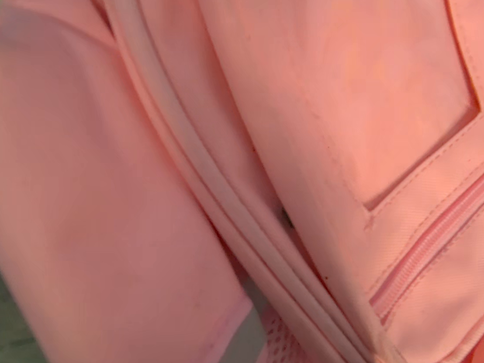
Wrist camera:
### Is the closest approach of the TCP's axis to the backpack @ x=348, y=117 within 3 cm? Write 1 for yes and 0 for no.
0

### Along the approach axis only, how far from the fingertips to the backpack @ x=348, y=117?
3.6 cm

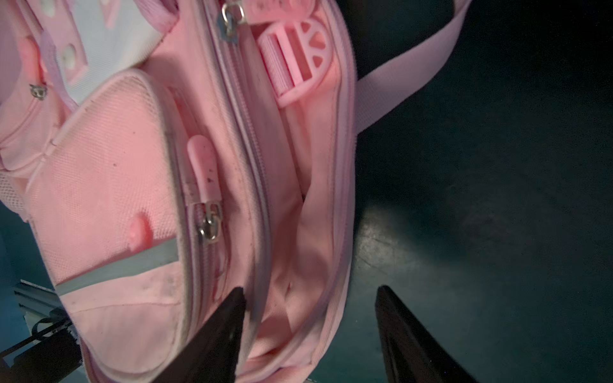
### Is the closest approach of the TCP's axis to the strap @ x=386, y=86 within 4 cm? Write 1 for yes and 0 for no.
0

### Along the approach axis only, how far from the fingertips to the strap @ x=386, y=86?
6.2 cm

